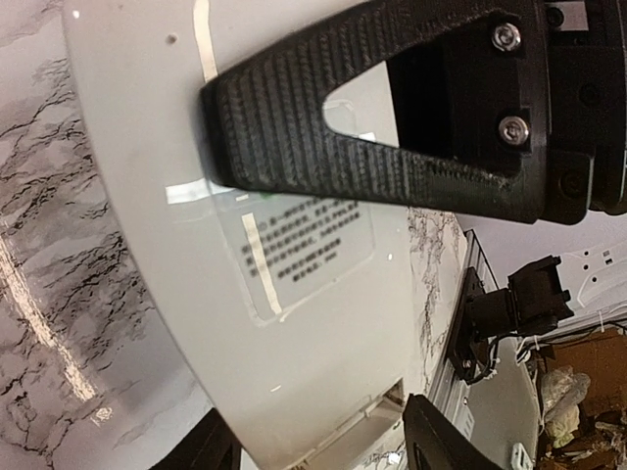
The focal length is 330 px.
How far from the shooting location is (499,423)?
16.43 inches

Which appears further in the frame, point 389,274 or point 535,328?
point 535,328

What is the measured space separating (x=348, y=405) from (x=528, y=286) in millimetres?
371

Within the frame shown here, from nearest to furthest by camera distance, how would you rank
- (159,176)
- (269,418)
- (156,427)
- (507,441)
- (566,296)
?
(159,176) < (269,418) < (156,427) < (566,296) < (507,441)

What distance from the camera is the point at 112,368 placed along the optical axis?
124 millimetres

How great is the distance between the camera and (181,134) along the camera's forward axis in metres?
0.038

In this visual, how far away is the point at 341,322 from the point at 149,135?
4.8 cm

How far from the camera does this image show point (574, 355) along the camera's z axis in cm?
171.2

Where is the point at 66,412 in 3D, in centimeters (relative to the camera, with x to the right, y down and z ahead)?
(-11.0, 7.4, 10.1)

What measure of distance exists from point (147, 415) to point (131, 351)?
32 millimetres

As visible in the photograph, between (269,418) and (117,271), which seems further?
(117,271)

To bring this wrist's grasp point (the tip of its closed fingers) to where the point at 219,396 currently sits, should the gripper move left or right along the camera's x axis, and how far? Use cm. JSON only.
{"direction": "left", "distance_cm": 1.9}

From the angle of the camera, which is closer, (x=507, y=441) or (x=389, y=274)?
(x=389, y=274)

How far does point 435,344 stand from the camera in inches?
13.43

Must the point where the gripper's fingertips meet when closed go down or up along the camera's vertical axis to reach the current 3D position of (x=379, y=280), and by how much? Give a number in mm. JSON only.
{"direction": "up", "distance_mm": 45}

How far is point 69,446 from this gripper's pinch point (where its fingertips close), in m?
0.115

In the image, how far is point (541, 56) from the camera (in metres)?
0.056

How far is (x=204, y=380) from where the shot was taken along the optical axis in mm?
50

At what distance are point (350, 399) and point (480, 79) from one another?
0.265 feet

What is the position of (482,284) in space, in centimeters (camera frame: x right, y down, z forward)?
(26.8, 7.0, 49.6)

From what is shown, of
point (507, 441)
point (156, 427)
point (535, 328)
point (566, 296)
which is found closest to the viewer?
point (156, 427)

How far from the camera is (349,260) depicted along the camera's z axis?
62 millimetres

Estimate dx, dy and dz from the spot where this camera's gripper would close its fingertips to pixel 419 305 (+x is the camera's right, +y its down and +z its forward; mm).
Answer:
(108, 15, 251)

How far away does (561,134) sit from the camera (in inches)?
2.64

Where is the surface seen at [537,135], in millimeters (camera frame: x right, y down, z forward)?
(50, -25, 63)

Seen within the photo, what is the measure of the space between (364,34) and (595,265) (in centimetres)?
39.6

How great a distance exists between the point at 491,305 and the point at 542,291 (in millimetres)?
76
